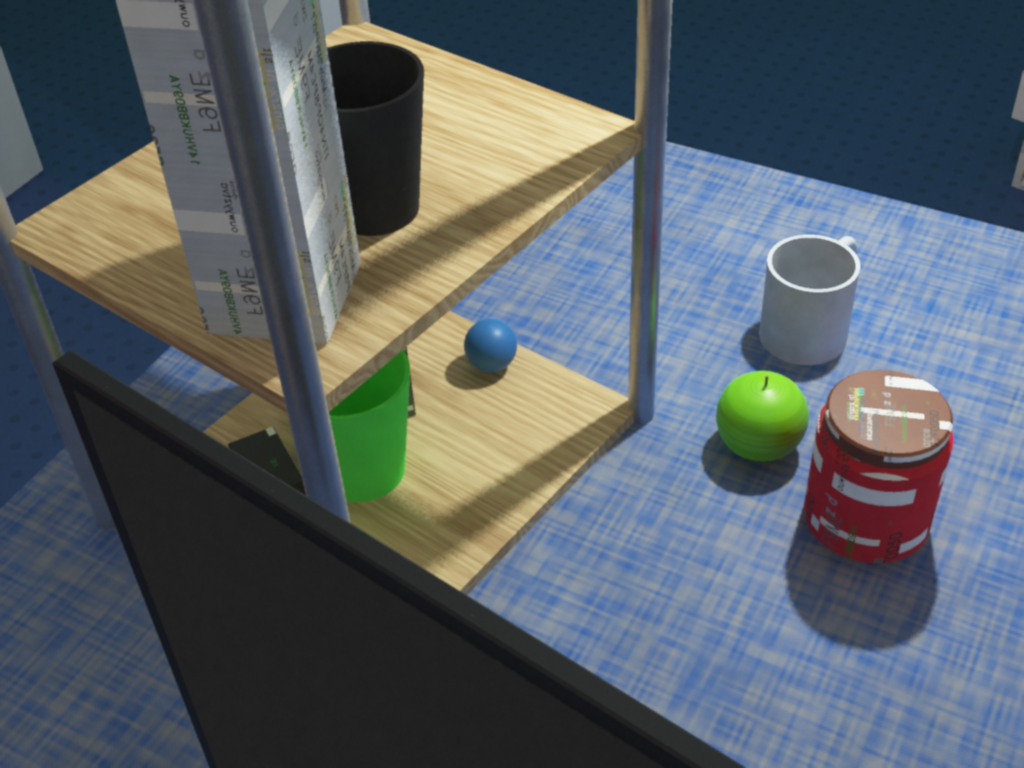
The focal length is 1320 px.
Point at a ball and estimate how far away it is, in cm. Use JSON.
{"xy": [490, 345], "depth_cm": 103.2}
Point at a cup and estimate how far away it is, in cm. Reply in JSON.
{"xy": [380, 131], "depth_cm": 72.5}
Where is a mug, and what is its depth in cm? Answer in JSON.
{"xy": [805, 312], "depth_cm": 103.2}
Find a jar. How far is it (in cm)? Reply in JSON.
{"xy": [878, 465], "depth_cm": 85.4}
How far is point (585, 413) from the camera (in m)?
1.024
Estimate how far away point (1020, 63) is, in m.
2.962
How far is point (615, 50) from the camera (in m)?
3.080
